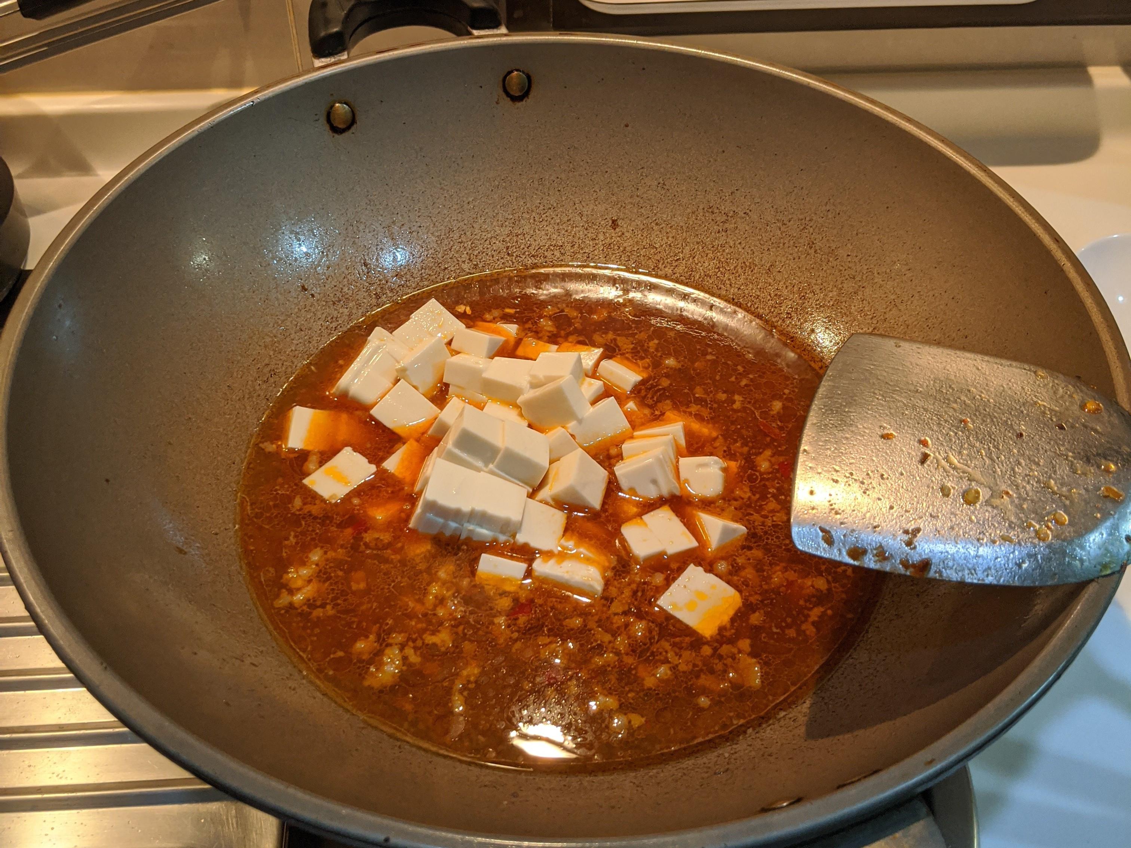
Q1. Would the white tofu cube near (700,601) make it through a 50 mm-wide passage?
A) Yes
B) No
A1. A) Yes

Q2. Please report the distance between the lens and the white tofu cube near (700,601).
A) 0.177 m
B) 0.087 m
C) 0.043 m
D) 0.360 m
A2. D) 0.360 m

